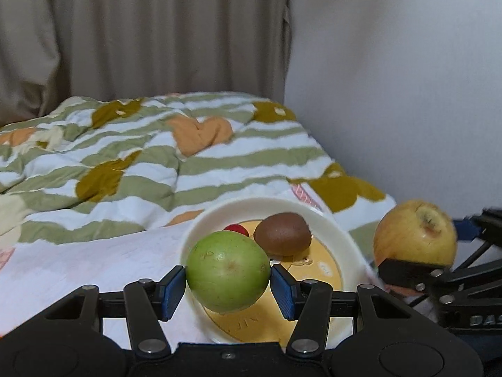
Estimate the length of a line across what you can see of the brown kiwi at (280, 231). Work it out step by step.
Real size ≈ 4.8 cm
Edges: (274, 214), (289, 255)
Apparent size = √((289 − 274)² + (255 − 214)²) = 44 px
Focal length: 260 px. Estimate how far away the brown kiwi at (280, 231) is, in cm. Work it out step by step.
Distance from the camera = focal length × real size ÷ apparent size = 260 × 4.8 ÷ 44 = 28.4 cm
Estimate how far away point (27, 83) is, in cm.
80.0
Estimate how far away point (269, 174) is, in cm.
69.9
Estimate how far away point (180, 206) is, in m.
0.610
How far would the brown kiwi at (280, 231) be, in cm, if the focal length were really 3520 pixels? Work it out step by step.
Distance from the camera = focal length × real size ÷ apparent size = 3520 × 4.8 ÷ 44 = 384.0 cm
